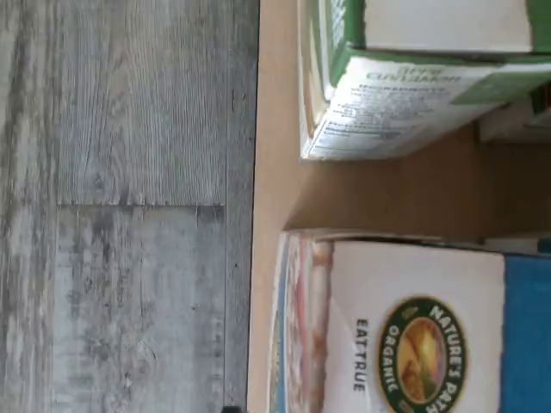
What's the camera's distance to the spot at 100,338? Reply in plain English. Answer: The estimated depth of the spot at 100,338 from the camera is 40.6 cm.
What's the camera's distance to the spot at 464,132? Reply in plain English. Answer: The estimated depth of the spot at 464,132 from the camera is 32.9 cm.
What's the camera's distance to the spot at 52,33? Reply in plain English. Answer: The estimated depth of the spot at 52,33 from the camera is 41.9 cm.
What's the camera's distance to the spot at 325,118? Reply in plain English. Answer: The estimated depth of the spot at 325,118 from the camera is 20.1 cm.
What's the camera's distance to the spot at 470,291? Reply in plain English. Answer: The estimated depth of the spot at 470,291 from the camera is 12.5 cm.
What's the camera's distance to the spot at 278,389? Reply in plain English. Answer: The estimated depth of the spot at 278,389 from the camera is 22.3 cm.
